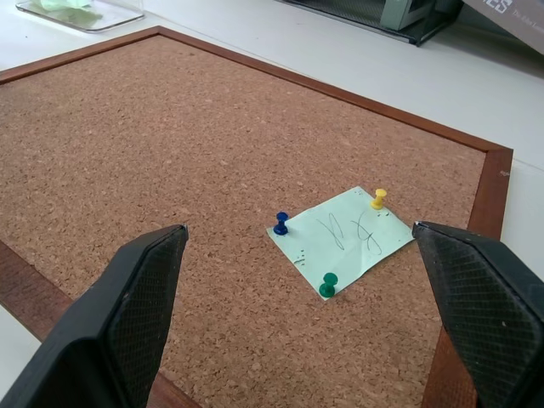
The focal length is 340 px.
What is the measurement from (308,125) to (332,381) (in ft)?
0.628

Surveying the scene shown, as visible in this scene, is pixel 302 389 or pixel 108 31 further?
pixel 108 31

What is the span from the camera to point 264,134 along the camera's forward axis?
9.95 inches

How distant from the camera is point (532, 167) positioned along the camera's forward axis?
27.3 centimetres

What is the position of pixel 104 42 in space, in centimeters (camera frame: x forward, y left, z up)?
(34.9, 17.3, 17.2)

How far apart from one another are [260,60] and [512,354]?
0.342 metres

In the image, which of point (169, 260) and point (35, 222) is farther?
point (35, 222)

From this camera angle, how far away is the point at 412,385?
133 millimetres

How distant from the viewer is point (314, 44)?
16.84 inches

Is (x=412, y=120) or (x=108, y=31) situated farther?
(x=108, y=31)

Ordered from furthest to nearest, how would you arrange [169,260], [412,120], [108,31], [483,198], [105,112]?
1. [108,31]
2. [412,120]
3. [105,112]
4. [483,198]
5. [169,260]

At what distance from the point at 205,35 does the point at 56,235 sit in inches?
13.43

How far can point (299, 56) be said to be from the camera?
39.4 centimetres

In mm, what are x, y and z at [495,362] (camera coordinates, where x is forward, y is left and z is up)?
(66, -46, -32)

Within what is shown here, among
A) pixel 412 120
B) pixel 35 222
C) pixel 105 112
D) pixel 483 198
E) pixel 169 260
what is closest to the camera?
pixel 169 260

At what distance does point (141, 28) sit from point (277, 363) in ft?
1.431

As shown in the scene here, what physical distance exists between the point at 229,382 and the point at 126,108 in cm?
22.0

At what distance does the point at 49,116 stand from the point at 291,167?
0.186 meters

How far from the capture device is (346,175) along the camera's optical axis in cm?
22.7

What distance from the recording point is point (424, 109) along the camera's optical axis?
32.8 centimetres

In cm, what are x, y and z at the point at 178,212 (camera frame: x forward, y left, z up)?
(18.9, 5.0, -0.5)

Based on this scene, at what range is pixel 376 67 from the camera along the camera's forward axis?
39.2 cm

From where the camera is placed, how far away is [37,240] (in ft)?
0.549
